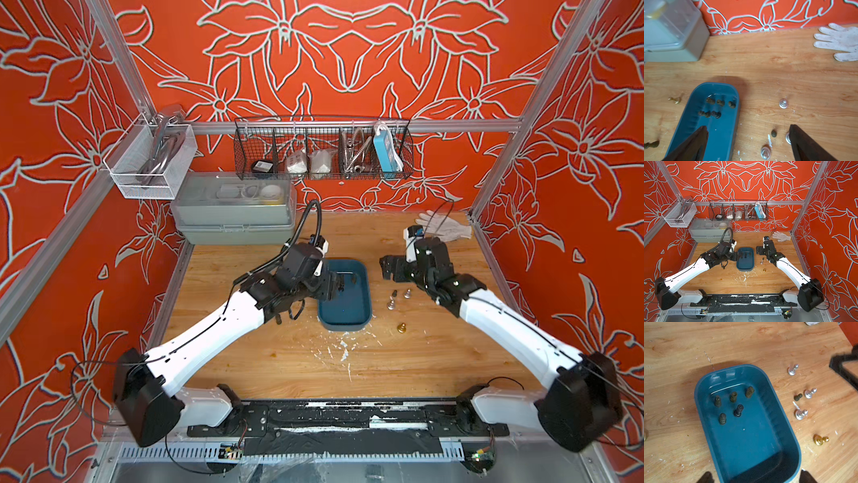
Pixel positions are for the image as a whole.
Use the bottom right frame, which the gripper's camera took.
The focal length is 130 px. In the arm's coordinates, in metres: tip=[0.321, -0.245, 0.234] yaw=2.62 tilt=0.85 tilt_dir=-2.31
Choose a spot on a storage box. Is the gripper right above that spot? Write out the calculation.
Storage box: at (747, 447)
Where the gripper would land: (730, 462)
Error right in the image ≈ 0.038 m
Error up in the image ≈ 0.029 m
Image right, in the arm's axes = (cos(yaw), sin(yaw)) = (cos(2.62), sin(2.62)) = (-0.867, 0.498)
Image up, in the arm's axes = (-sin(yaw), cos(yaw)) = (-0.498, -0.867)
Move = error right × image right + error up × image up = 0.038 × (-0.867, 0.498) + 0.029 × (-0.498, -0.867) = (-0.047, -0.006) m
New position = tip + move = (0.321, -0.245) + (-0.047, -0.006) = (0.274, -0.251) m
Length of the move = √((-0.047)² + (-0.006)²) = 0.047 m
Lined up (within 0.02 m)? 0.047 ≥ 0.02, so no
